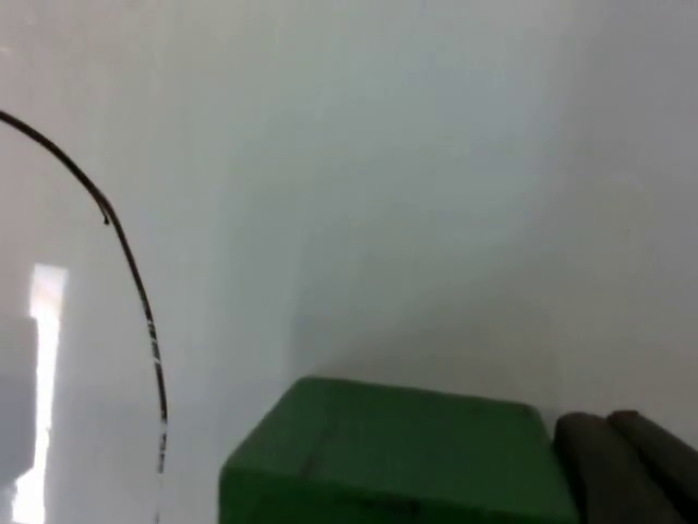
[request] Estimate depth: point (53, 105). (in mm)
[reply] 157 mm.
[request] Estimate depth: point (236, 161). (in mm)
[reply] 151 mm.
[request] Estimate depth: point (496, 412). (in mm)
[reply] 137 mm.
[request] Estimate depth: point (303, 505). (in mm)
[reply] 101 mm.
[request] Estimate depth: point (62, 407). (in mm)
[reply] 164 mm.
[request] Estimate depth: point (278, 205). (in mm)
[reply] 150 mm.
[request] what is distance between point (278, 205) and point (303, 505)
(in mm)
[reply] 71 mm.
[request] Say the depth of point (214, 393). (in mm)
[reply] 157 mm.
